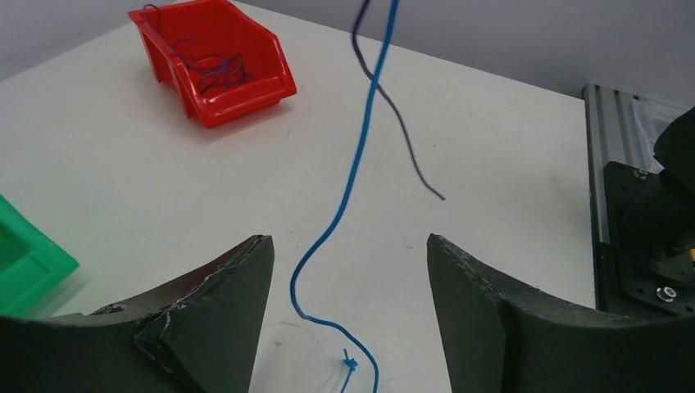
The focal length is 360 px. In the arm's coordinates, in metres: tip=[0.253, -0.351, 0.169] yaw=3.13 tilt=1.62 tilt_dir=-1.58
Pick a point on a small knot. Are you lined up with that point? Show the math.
Small knot: at (348, 360)
Going straight down, the gripper lands at: (330, 363)
Gap right in the image ≈ 0.013 m
Gap up in the image ≈ 0.002 m
Image right, in the arm's axes = (cos(yaw), sin(yaw)) = (cos(3.13), sin(3.13)) = (-1.000, 0.012)
Image up, in the arm's axes = (-sin(yaw), cos(yaw)) = (-0.012, -1.000)
Move = gap right * image right + gap up * image up = 0.013 * (-1.000, 0.012) + 0.002 * (-0.012, -1.000) = (-0.013, -0.002) m
Target = tip + move = (0.253, -0.351) + (-0.013, -0.002) = (0.240, -0.353) m
Length of the move = sqrt((-0.013)^2 + (-0.002)^2) = 0.013 m
Lined up (within 0.02 m)? 0.013 < 0.02, so yes
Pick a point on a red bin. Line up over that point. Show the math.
Red bin: at (194, 29)
Going straight down, the gripper lands at: (330, 363)
Gap right in the image ≈ -0.196 m
Gap up in the image ≈ 0.387 m
Image right, in the arm's axes = (cos(yaw), sin(yaw)) = (cos(3.13), sin(3.13)) = (-1.000, 0.012)
Image up, in the arm's axes = (-sin(yaw), cos(yaw)) = (-0.012, -1.000)
Move = gap right * image right + gap up * image up = -0.196 * (-1.000, 0.012) + 0.387 * (-0.012, -1.000) = (0.191, -0.389) m
Target = tip + move = (0.253, -0.351) + (0.191, -0.389) = (0.444, -0.740) m
Length of the move = sqrt(0.191^2 + (-0.389)^2) = 0.433 m
Already lined up (within 0.02 m)? 0.433 >= 0.02, so no
